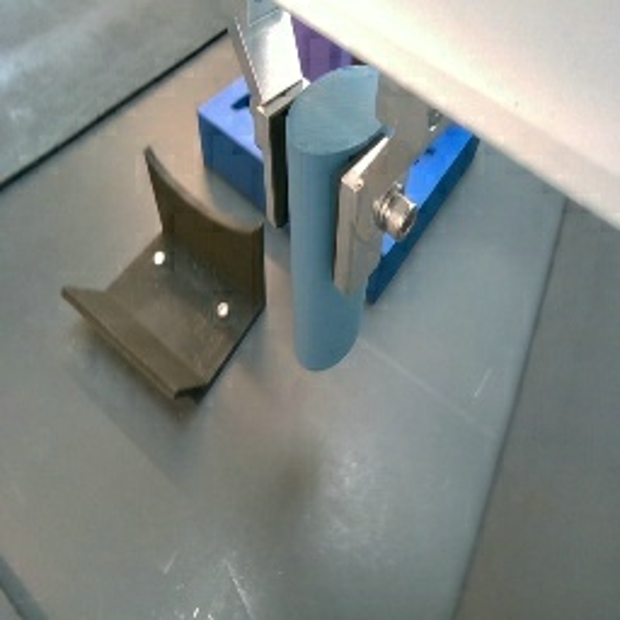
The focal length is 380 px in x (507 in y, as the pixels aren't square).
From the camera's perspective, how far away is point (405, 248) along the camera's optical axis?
355 mm

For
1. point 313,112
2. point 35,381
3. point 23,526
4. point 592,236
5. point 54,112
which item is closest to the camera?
point 313,112

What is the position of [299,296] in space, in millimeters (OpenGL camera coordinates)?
(-2, 4, -165)

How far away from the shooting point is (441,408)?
0.985ft

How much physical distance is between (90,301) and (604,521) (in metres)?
0.36

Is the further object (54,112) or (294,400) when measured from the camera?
(54,112)

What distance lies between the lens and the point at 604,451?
0.764ft

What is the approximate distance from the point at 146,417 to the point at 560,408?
304 mm

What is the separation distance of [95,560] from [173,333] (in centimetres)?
13.1

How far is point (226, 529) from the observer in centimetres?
25.2

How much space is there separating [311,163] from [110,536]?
233mm

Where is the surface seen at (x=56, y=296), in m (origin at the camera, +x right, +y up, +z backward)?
(-0.217, 0.009, -0.331)

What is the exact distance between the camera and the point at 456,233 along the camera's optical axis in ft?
1.28

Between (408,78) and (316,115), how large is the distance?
6.0cm

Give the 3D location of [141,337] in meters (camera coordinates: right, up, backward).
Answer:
(-0.125, -0.016, -0.293)

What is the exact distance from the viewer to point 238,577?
23.9 centimetres

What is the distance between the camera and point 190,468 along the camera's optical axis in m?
0.27

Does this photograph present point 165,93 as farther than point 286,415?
Yes

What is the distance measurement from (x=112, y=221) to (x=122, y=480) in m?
0.20

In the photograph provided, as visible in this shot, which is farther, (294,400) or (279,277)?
(279,277)

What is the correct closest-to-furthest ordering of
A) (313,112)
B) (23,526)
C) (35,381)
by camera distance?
1. (313,112)
2. (23,526)
3. (35,381)

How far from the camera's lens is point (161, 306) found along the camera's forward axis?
1.060 ft

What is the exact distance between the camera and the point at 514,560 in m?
0.23
